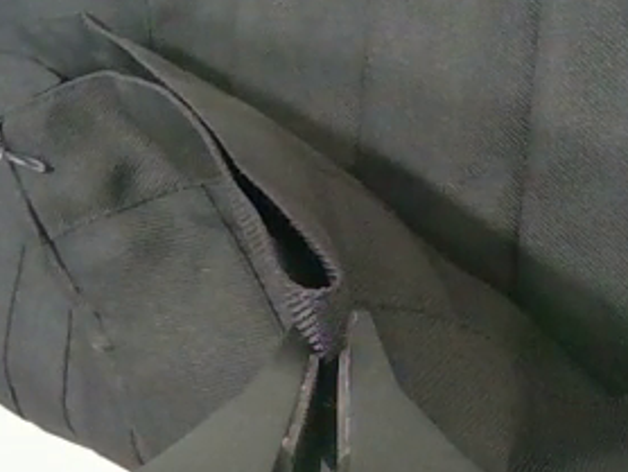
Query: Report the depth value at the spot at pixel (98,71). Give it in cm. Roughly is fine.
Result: Looks like 32 cm.
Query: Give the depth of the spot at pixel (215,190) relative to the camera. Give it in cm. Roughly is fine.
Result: About 30 cm from the camera.
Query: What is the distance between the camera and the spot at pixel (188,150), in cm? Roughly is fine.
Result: Roughly 30 cm from the viewpoint.
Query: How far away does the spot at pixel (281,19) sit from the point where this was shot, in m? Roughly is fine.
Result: The camera is 0.27 m from the spot at pixel (281,19).
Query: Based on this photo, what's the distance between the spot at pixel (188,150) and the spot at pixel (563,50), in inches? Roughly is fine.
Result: They're about 5 in apart.
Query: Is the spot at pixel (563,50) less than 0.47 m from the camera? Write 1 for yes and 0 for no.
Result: 1
